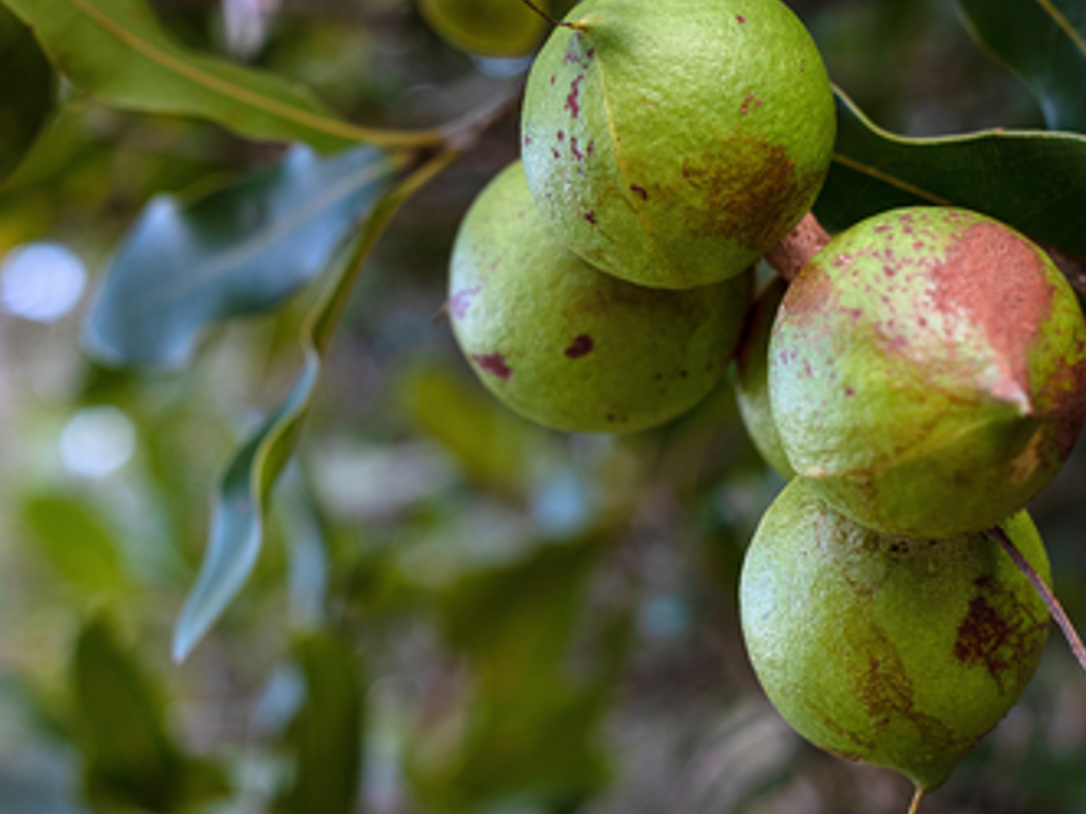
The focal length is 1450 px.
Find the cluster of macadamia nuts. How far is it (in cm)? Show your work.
Location: (818, 352)
Opposite edges: (562, 24), (1015, 700)
Apparent span = √((1015 - 562)² + (700 - 24)²) = 814 px
True span ≈ 7.9 cm
Depth = focal length × true span / apparent span = 1450 × 7.9 / 814 = 14.1 cm
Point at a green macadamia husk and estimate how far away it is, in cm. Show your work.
Location: (930, 372)
Opposite edges: (900, 533), (959, 211)
Apparent span = √((959 - 900)² + (533 - 211)²) = 327 px
True span ≈ 2.9 cm
Depth = focal length × true span / apparent span = 1450 × 2.9 / 327 = 12.9 cm
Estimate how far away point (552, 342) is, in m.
0.161
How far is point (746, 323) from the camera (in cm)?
16.8
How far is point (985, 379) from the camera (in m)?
0.126
